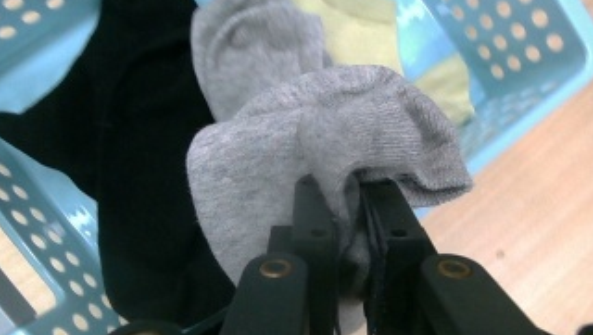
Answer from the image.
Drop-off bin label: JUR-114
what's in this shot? A black gripper is holding a grey knit fabric item above a light blue plastic basket with black, grey and pale yellow fabric items in it, on a light wood-look surface.
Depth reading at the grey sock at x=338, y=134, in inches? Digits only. 4
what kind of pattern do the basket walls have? They're perforated with rows of small rounded holes.
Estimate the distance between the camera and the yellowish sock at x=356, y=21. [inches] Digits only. 10
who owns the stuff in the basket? Can't tell who owns it from the photo.
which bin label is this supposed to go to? It should go to bin JUR-114.
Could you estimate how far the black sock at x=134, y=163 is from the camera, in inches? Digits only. 9
